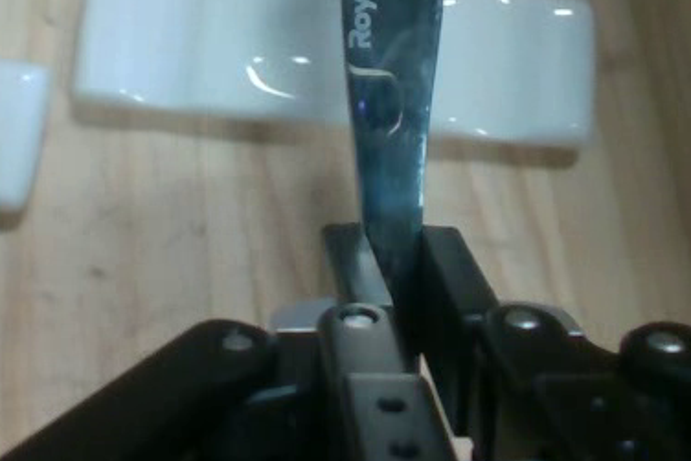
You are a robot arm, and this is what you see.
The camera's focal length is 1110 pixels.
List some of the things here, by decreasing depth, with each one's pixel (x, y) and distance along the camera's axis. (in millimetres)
1. metal screw: [357, 316]; 143 mm
2. metal screw: [519, 318]; 138 mm
3. metal screw: [237, 340]; 135 mm
4. metal screw: [664, 342]; 131 mm

